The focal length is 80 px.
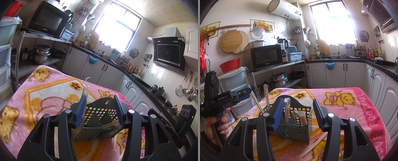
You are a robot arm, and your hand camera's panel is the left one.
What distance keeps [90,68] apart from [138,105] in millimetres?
1140

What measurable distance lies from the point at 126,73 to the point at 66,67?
49.58 inches

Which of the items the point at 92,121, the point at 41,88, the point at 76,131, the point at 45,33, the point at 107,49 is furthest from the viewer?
the point at 107,49

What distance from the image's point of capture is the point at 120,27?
72.77 inches

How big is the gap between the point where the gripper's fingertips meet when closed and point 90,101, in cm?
31.7

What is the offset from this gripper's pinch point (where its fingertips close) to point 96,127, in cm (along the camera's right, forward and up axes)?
(-0.5, 3.7, -9.0)

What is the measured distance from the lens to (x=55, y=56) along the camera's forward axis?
112.0 cm

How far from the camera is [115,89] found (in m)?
1.644

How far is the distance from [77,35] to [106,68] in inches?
43.44

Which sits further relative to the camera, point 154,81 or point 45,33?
point 154,81

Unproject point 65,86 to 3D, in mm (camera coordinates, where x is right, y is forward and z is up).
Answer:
(-202, 436, -45)

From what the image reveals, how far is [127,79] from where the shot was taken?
137.0 centimetres

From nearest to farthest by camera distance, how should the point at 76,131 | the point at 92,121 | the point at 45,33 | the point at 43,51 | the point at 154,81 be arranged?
1. the point at 76,131
2. the point at 92,121
3. the point at 45,33
4. the point at 43,51
5. the point at 154,81

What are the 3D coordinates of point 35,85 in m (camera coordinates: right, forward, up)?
(-0.321, 0.293, -0.035)

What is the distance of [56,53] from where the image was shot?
1.141 metres

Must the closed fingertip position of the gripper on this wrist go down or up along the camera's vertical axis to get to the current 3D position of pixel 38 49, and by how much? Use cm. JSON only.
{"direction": "up", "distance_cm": 36.1}

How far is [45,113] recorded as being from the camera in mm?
212

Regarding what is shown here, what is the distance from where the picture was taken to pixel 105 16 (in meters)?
1.721

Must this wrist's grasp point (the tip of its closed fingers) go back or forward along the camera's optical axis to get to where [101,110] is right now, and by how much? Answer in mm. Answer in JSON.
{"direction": "forward", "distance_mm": 117}

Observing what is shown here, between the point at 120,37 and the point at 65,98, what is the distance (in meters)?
2.229

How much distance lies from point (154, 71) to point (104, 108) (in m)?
1.707

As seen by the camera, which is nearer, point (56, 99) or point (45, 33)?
point (56, 99)

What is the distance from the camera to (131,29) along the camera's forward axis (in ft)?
6.093

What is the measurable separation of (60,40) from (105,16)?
5.744ft

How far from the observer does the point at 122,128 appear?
0.745ft

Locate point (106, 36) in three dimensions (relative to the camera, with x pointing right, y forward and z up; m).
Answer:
(0.220, 1.932, 1.202)

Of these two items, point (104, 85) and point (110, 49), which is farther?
point (110, 49)
